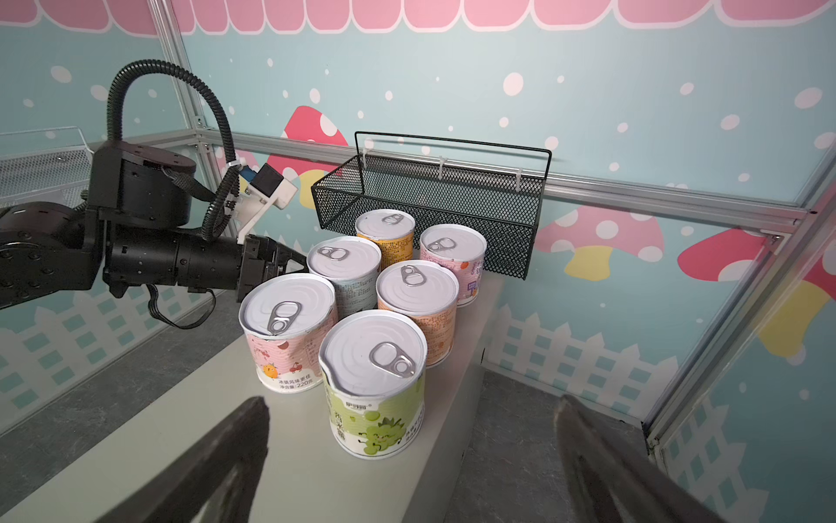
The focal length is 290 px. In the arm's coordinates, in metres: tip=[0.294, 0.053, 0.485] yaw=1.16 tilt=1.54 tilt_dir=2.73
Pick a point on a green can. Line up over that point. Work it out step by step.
Green can: pixel (376, 385)
Where the gripper would land: below the picture
Offset right in the picture ~ -0.016 m
Offset up in the picture ~ 0.065 m
Picture right, in the arm's axes = (cos(yaw), sin(yaw)) = (cos(1.16), sin(1.16)) = (0.399, 0.917)
Picture up, in the arm's axes = (-sin(yaw), cos(yaw)) = (-0.917, 0.399)
Move = offset right * picture right + offset up * picture up = -0.016 * (0.399, 0.917) + 0.065 * (-0.917, 0.399) = (-0.066, 0.011) m
Target = tip + move = (0.294, 0.053) + (-0.066, 0.011) = (0.228, 0.064) m
Distance to move = sqrt((-0.066)**2 + 0.011**2) = 0.067 m
Already lined up (within 0.02 m)? 0.067 >= 0.02, so no
